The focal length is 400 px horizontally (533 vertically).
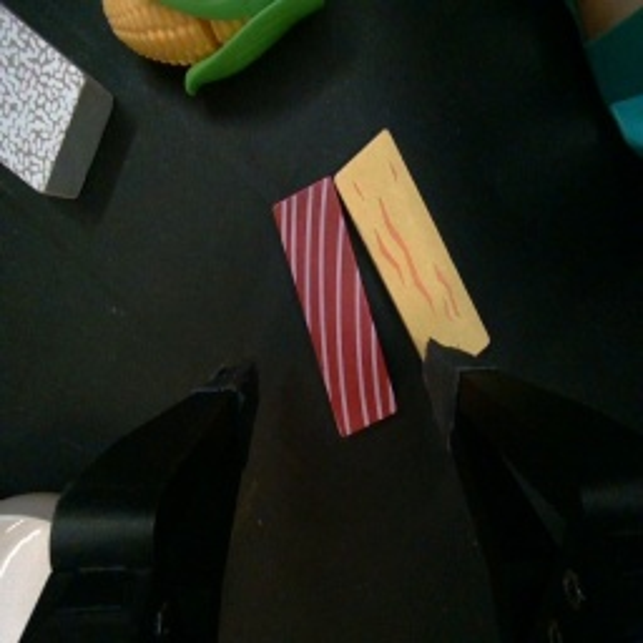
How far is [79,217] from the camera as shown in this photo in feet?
0.556

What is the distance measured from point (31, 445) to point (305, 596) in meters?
0.136

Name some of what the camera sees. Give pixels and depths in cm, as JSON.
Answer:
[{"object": "grey speckled block", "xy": [51, 114], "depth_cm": 14.3}, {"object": "salmon", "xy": [335, 302], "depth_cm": 16.1}, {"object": "corn cob", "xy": [187, 26], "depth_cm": 13.6}]

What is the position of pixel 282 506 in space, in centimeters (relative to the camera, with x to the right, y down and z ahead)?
(-1.7, 6.1, 17.5)

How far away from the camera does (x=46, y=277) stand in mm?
173

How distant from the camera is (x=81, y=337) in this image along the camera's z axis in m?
0.174

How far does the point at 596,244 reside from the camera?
0.516 ft

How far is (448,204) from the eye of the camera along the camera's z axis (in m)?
0.160

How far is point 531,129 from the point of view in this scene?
15.5 centimetres

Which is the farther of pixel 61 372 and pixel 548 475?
pixel 61 372

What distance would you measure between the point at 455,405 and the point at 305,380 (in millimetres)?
68

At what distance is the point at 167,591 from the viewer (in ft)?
0.246

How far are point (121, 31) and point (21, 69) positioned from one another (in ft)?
0.123

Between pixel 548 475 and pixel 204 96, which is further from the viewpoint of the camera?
pixel 204 96

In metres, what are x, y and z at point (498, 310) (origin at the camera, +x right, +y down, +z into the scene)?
(0.073, -0.004, 0.162)

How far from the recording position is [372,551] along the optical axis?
0.573 ft

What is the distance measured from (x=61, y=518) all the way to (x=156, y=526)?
0.057 ft
